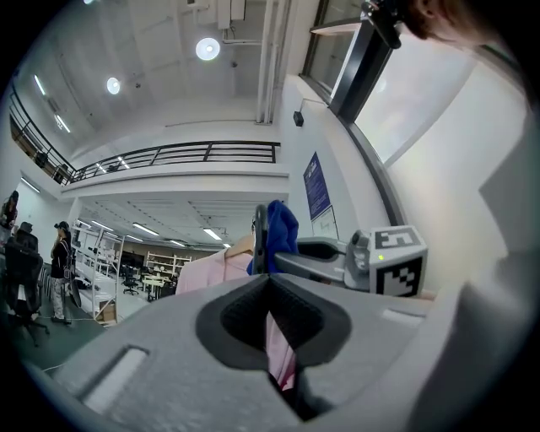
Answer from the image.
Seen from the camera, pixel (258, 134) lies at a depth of 8.7 feet.
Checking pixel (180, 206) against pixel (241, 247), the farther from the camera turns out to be pixel (180, 206).
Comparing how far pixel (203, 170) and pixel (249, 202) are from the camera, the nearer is pixel (203, 170).
